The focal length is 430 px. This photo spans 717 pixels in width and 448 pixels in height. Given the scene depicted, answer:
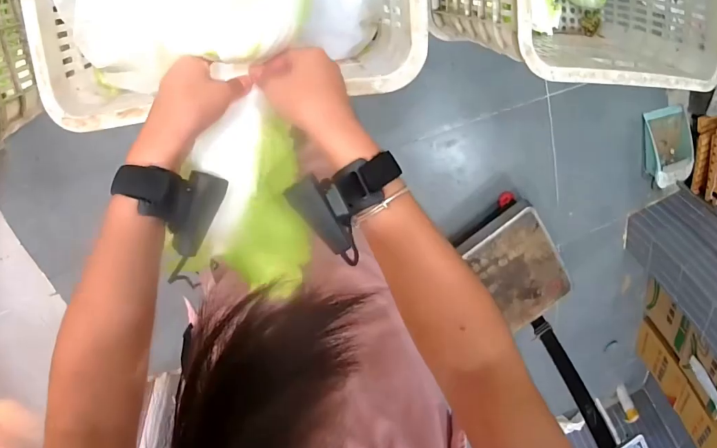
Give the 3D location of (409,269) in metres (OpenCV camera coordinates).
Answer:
(0.039, 0.034, 0.317)

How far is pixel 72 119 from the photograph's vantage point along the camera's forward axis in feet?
1.243

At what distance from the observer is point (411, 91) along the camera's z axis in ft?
3.892

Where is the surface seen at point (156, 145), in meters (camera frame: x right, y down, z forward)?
(-0.145, -0.058, 0.279)

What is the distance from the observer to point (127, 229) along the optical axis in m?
0.257

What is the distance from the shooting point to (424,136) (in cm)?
126.2

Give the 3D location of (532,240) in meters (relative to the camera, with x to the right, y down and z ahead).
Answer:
(0.576, 0.056, 1.314)

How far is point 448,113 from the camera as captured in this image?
1232mm

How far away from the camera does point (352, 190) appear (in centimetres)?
31.8

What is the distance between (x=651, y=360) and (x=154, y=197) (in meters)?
2.898

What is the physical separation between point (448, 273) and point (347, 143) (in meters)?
0.122

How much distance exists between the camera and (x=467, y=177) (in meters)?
1.334

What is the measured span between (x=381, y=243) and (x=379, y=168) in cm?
5.6

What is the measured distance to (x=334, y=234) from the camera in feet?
1.166

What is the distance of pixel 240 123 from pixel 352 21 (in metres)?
0.174

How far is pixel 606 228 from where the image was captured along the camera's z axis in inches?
62.06

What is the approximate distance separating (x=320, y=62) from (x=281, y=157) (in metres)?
0.093

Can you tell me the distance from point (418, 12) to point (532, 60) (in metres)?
0.144
